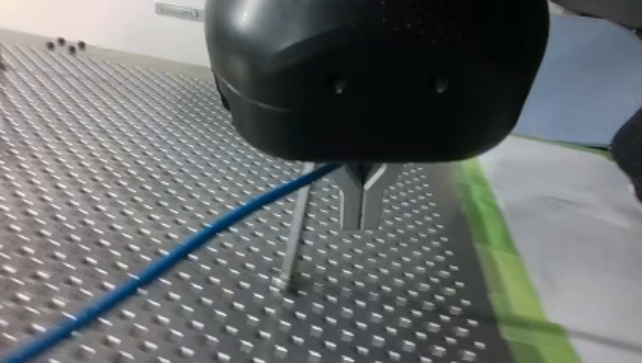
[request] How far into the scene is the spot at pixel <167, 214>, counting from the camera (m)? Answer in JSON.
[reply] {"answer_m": 0.364}
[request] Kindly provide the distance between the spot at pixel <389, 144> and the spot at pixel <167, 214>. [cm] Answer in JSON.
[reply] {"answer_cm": 31.0}
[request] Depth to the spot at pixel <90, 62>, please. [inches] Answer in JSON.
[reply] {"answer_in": 24.6}
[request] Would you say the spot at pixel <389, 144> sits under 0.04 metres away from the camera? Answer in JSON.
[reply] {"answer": false}
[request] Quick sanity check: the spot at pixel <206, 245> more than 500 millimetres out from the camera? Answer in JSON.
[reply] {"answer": false}
